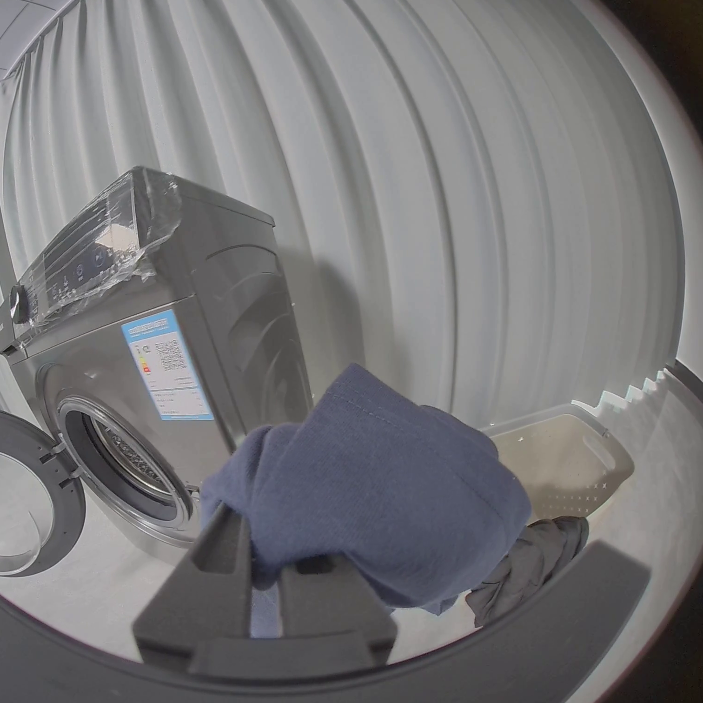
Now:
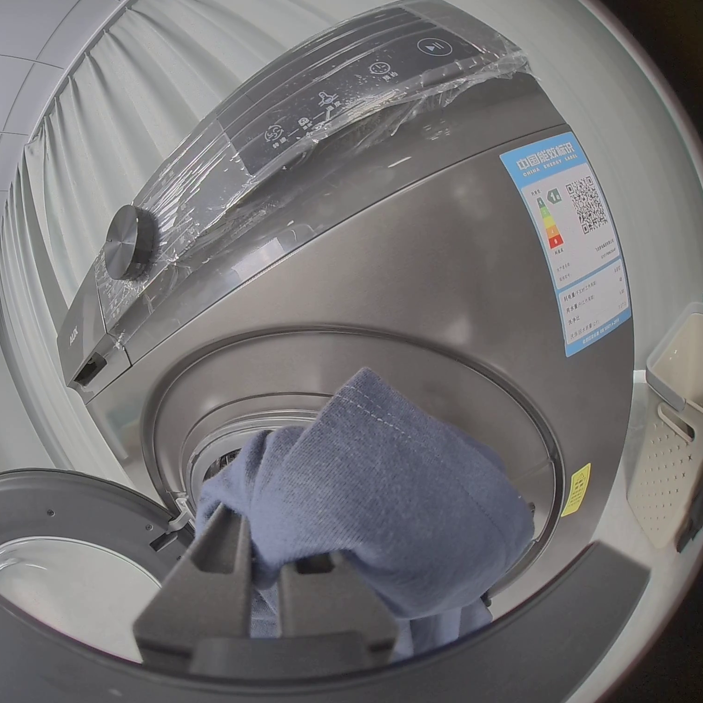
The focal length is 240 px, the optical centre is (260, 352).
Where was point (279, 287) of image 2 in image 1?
[66, 353]
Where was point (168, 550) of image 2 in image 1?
[50, 464]
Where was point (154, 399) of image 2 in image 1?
[39, 376]
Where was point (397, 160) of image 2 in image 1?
[88, 321]
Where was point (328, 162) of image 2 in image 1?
[69, 313]
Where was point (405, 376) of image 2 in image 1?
[111, 401]
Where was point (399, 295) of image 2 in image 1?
[97, 372]
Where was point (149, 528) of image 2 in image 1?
[39, 449]
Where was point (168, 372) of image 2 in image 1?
[42, 367]
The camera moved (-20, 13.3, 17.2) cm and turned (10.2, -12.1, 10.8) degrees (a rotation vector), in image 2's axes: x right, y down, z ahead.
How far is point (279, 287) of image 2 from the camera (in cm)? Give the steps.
Same point in image 1: (66, 353)
Lens distortion: too large to triangulate
Estimated depth ≈ 13.7 cm
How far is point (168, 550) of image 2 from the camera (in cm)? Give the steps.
Same point in image 1: (50, 464)
Lens distortion: too large to triangulate
Estimated depth ≈ 26.3 cm
